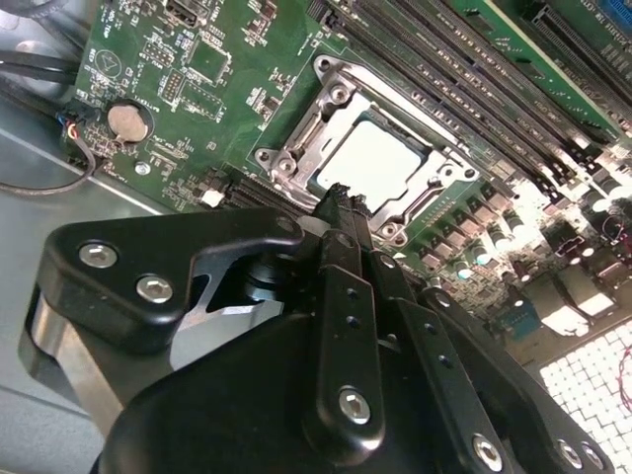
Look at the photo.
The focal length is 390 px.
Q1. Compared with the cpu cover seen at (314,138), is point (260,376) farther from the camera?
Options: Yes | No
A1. No

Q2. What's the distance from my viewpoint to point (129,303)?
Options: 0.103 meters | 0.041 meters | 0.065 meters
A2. 0.065 meters

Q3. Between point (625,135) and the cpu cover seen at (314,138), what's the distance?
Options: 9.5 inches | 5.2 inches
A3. 5.2 inches

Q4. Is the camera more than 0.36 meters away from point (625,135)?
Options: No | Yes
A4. No

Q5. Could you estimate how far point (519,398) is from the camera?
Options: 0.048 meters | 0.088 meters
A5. 0.088 meters

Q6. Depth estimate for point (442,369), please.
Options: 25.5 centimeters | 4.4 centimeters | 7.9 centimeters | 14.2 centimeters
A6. 7.9 centimeters

